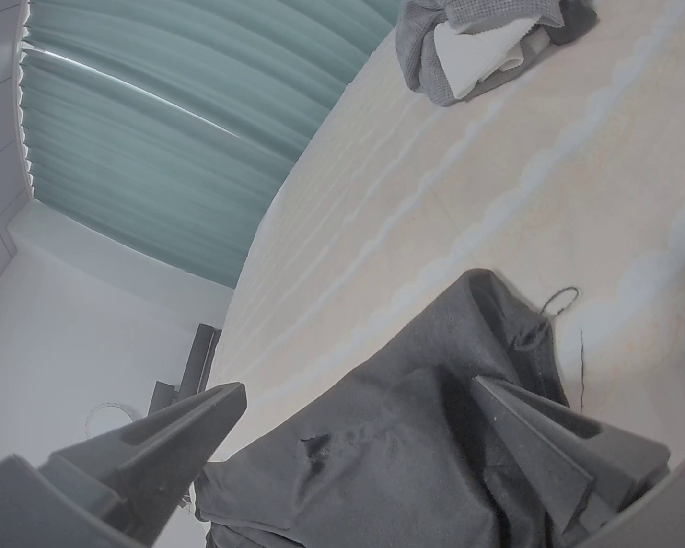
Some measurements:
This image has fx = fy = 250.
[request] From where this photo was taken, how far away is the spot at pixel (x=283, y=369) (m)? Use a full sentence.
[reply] The spot at pixel (x=283, y=369) lies at roughly 0.30 m from the camera.
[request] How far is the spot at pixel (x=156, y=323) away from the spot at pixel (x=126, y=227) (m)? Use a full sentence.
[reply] The vector from the spot at pixel (x=156, y=323) to the spot at pixel (x=126, y=227) has a length of 0.92 m.
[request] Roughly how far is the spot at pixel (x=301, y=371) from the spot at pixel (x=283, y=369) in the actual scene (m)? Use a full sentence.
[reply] The direct distance between the spot at pixel (x=301, y=371) and the spot at pixel (x=283, y=369) works out to 0.06 m.
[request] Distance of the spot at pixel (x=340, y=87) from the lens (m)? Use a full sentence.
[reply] From the viewpoint of this photo, the spot at pixel (x=340, y=87) is 1.12 m away.
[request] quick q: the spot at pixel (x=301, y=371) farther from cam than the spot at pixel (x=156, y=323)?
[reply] No
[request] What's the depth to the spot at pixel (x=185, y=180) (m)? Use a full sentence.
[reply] The distance between the lens and the spot at pixel (x=185, y=180) is 1.57 m.
